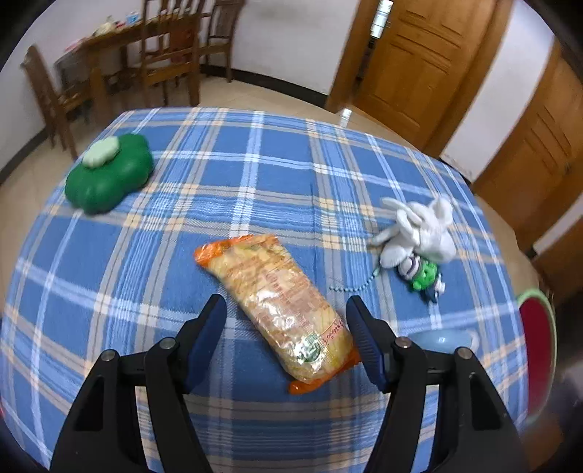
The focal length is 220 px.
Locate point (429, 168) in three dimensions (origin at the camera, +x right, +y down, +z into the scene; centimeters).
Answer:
(20.4, -10.5, 26.7)

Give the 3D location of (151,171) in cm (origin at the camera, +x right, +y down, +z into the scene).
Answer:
(-12.0, -6.0, 16.2)

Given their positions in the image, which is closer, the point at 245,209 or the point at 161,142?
the point at 245,209

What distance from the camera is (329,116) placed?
4.988 ft

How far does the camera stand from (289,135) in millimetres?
232

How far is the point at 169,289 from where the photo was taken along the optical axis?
0.119m

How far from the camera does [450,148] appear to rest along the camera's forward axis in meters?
1.229

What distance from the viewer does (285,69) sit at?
4.808 feet

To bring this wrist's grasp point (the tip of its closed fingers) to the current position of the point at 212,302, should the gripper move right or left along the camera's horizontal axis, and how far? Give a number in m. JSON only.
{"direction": "left", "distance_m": 0.037}

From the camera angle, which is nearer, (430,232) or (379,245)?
(430,232)

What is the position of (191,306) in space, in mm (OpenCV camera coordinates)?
(-56, 39, 117)

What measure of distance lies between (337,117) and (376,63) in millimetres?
687

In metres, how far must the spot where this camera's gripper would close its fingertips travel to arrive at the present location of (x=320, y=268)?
0.031

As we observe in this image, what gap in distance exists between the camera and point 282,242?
0.499ft

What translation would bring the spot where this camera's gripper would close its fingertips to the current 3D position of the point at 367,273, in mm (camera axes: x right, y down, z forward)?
(56, -11, 20)

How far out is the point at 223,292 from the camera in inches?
4.94

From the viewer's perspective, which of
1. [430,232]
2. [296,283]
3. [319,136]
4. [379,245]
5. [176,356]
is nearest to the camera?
[176,356]

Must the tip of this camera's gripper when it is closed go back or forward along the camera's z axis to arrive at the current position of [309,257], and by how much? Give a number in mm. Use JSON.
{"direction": "forward", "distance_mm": 19}

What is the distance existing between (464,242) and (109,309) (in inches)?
12.75

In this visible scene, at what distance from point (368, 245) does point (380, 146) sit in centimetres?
17.4

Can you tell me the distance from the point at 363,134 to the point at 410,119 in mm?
1735

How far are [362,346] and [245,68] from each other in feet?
7.393

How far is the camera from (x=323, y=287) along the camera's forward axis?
13.9 centimetres

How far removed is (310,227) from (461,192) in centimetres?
26.6

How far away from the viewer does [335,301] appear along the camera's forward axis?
135mm

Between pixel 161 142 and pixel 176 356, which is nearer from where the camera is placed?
pixel 176 356

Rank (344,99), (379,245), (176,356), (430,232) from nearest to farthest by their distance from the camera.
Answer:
(176,356) → (430,232) → (379,245) → (344,99)
